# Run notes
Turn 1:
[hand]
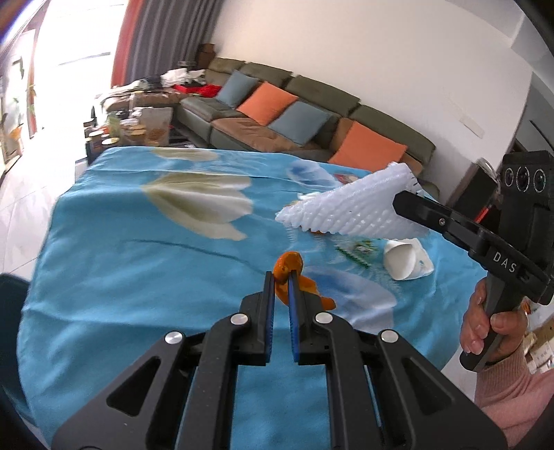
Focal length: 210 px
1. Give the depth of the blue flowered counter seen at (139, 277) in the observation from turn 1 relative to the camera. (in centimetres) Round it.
13 centimetres
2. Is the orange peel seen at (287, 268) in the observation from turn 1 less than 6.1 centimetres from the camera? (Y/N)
N
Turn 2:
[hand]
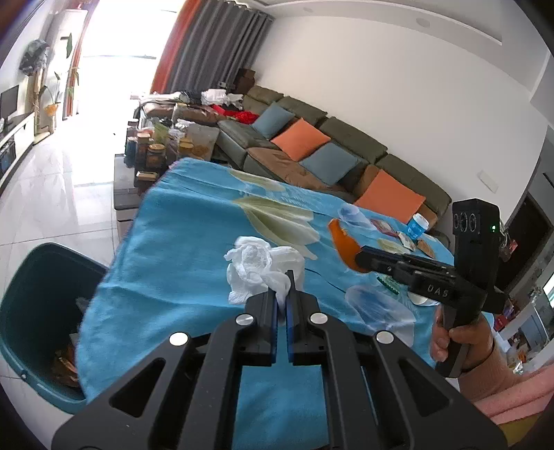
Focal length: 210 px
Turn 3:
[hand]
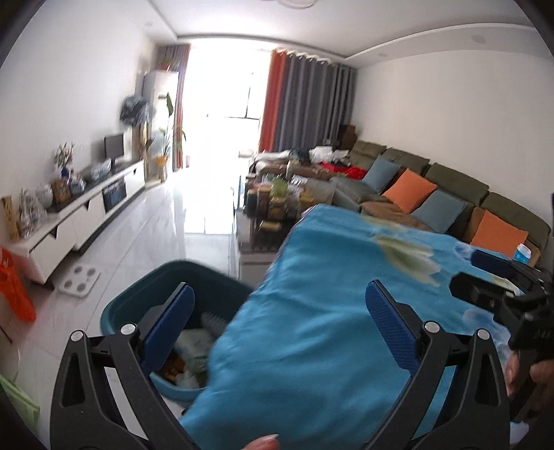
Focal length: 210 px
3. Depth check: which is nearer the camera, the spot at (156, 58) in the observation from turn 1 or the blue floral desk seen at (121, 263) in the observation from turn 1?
The blue floral desk seen at (121, 263) in the observation from turn 1
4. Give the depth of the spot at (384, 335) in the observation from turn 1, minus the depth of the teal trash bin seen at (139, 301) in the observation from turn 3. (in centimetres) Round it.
-15 centimetres
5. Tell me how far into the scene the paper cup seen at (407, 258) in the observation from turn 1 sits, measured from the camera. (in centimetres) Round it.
22 centimetres
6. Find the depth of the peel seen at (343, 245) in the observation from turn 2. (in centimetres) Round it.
22 centimetres
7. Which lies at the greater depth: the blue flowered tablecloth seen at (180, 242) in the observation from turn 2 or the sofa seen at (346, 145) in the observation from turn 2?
The sofa
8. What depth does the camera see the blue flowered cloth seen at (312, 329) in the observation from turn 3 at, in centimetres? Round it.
15 centimetres
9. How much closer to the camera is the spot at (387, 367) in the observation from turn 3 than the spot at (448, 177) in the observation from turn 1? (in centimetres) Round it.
93 centimetres
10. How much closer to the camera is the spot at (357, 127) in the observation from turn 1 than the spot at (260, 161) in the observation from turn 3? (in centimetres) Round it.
100 centimetres
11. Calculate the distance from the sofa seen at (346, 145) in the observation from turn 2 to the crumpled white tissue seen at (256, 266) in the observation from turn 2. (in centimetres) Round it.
159 centimetres
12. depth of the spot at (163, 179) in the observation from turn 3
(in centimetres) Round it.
231 centimetres
